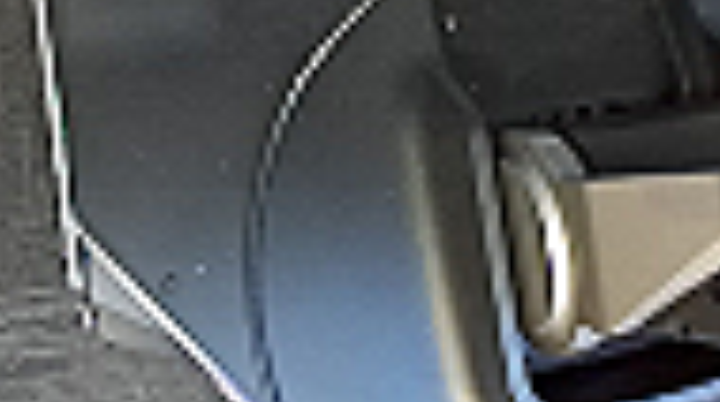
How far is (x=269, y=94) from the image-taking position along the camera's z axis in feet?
1.300

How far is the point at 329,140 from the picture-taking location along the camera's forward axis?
1.312 feet

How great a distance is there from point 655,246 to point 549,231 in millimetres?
64

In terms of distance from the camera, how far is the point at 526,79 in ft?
1.488

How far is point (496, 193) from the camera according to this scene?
0.373 metres

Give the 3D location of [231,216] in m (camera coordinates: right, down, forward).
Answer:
(-0.071, 0.008, 0.385)

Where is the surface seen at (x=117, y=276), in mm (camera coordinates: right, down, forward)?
(-128, 40, 372)

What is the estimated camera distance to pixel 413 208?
0.400 meters

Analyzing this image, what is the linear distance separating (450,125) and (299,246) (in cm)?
11.1

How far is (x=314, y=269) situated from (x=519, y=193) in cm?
12.3

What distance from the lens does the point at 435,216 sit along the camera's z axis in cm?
39.6

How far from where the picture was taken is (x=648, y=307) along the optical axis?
0.287 m

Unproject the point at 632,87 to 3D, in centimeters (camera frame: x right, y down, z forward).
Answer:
(19.4, -8.1, 46.8)

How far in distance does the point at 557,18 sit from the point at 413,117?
0.476 feet

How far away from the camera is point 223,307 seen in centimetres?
38.0

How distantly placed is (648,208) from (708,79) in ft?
0.783

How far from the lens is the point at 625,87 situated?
1.531ft

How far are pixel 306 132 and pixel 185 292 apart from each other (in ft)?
0.365

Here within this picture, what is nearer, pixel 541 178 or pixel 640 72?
pixel 541 178
